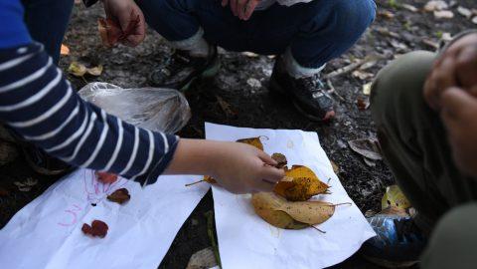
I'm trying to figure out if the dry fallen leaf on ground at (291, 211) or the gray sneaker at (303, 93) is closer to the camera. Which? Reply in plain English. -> Of the dry fallen leaf on ground at (291, 211) and the gray sneaker at (303, 93), the lower depth value goes to the dry fallen leaf on ground.
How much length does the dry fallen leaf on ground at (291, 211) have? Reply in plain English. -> From one end to the other, the dry fallen leaf on ground at (291, 211) is roughly 0.15 meters.
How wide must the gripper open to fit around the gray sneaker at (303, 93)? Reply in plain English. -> The width across the gray sneaker at (303, 93) works out to 0.09 meters.
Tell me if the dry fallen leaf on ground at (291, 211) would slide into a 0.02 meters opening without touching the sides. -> no
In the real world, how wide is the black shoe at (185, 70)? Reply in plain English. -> Side to side, the width of the black shoe at (185, 70) is about 0.08 meters.
